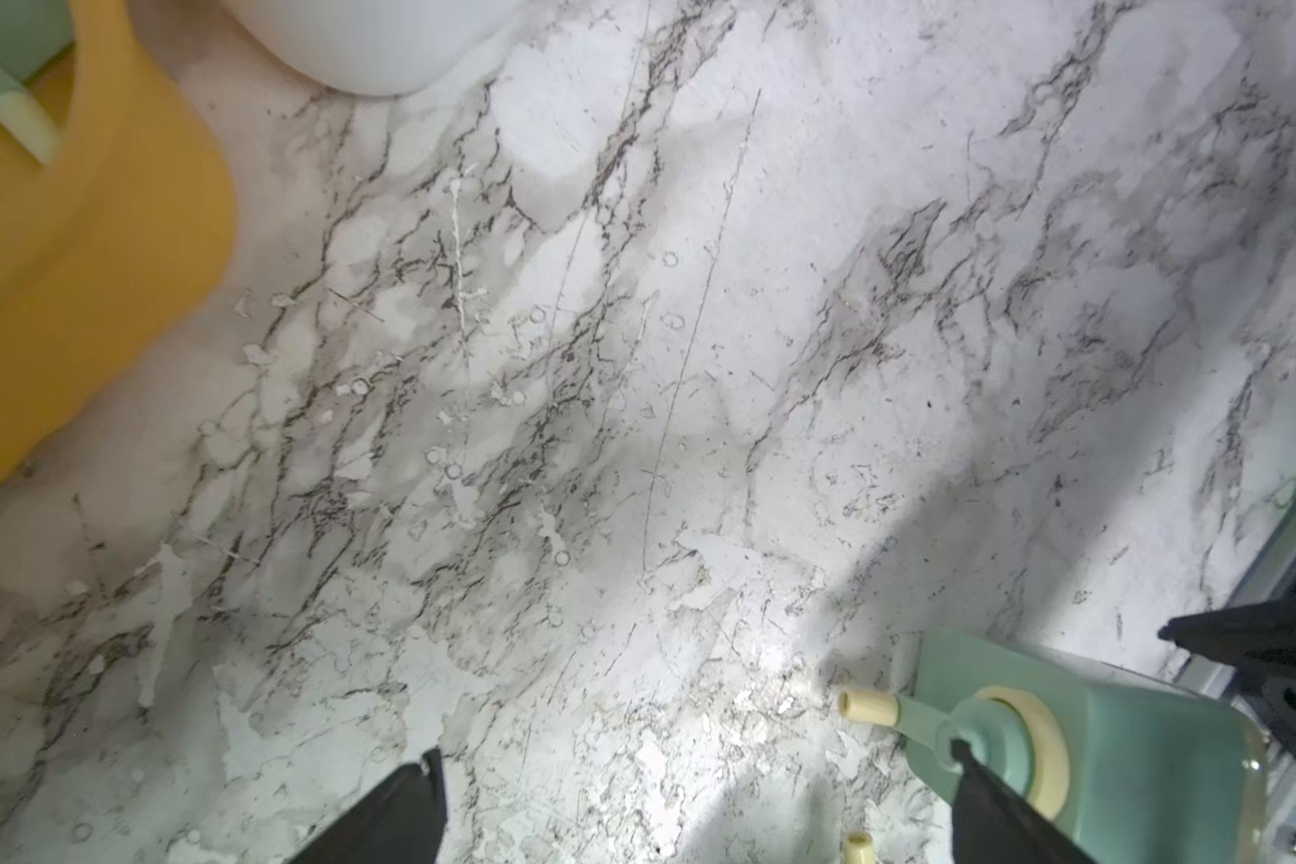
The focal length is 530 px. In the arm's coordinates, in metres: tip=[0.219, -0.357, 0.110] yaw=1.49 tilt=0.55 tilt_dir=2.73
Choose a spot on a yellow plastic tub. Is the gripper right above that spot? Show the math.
Yellow plastic tub: at (56, 261)
Going straight down, the gripper lands at: (629, 651)
Gap right in the picture ~ -0.131 m
Gap up in the picture ~ 0.099 m
Picture right, in the arm's axes = (cos(yaw), sin(yaw)) = (cos(1.49), sin(1.49)) = (0.081, 0.997)
Picture up, in the arm's axes = (-sin(yaw), cos(yaw)) = (-0.997, 0.081)
Move = gap right * picture right + gap up * picture up = -0.131 * (0.081, 0.997) + 0.099 * (-0.997, 0.081) = (-0.109, -0.123) m
Goal = tip + move = (0.219, -0.357) + (-0.109, -0.123) = (0.110, -0.480) m
Distance to move = sqrt((-0.109)**2 + (-0.123)**2) = 0.164 m
Lined up (within 0.02 m)? 0.164 >= 0.02, so no
